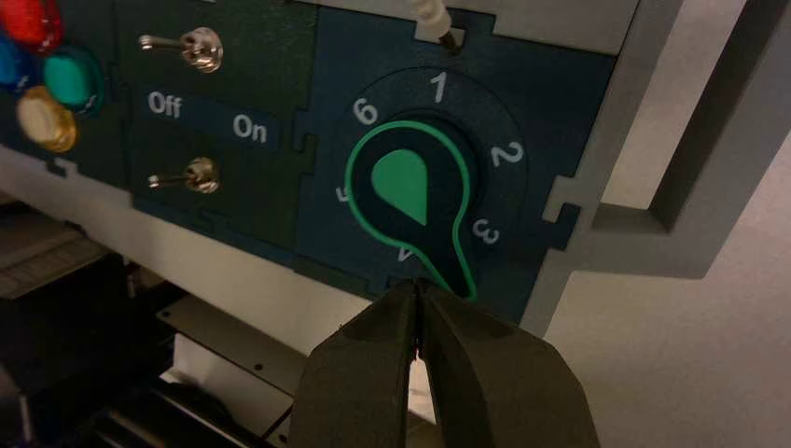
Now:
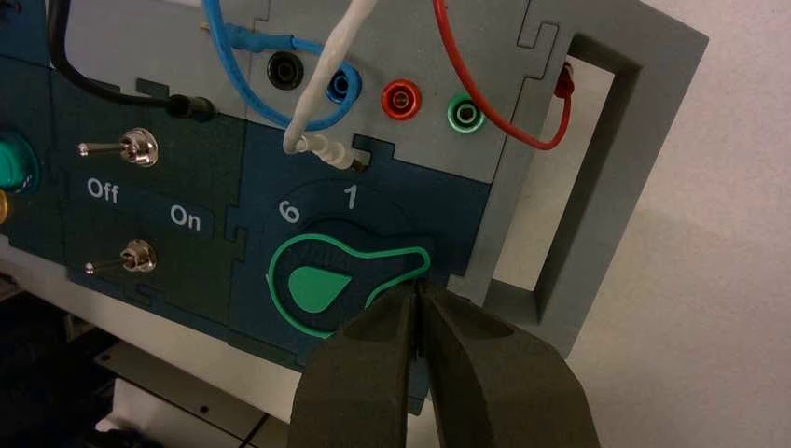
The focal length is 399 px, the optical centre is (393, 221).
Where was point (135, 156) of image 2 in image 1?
[197, 58]
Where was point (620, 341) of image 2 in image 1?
[736, 288]
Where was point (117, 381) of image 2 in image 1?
[177, 336]
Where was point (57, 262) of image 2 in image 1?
[121, 188]
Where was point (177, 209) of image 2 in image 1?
[241, 119]
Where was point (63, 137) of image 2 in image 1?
[125, 49]
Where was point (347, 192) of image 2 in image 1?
[434, 82]
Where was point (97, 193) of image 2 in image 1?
[159, 108]
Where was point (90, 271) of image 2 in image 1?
[154, 184]
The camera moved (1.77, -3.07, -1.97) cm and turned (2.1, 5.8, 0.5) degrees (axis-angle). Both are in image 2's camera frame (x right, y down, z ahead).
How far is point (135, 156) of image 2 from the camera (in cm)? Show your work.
Match in image 1: (197, 58)
Lens distortion: small
Corrected for the turn = (197, 58) rotated by (-2.1, -5.8, -0.5) degrees = (146, 68)
Shift in y = 68 - 156 = -88 px
Pixels from centre = 68 - 221 = -153 px
Depth = (focal length × move down - pixels from centre × move ahead) / shift = (399 × (-3.07) - (-153) × (-1.97)) / (-88) = (-1224.93 - 301.41) / (-88) = -1526.34 / (-88) = 17.3 cm
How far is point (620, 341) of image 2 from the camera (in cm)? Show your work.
Match in image 1: (736, 288)
Lens distortion: small
Corrected for the turn = (736, 288) rotated by (-2.1, -5.8, -0.5) degrees = (674, 295)
Shift in x = 674 - 620 = 54 px
Pixels from centre = 674 - 393 = 281 px
Depth = (focal length × move right - pixels from centre × move ahead) / shift = (399 × 1.77 - 281 × (-1.97)) / 54 = (706.23 - (-553.57)) / 54 = 1259.8 / 54 = 23.3 cm
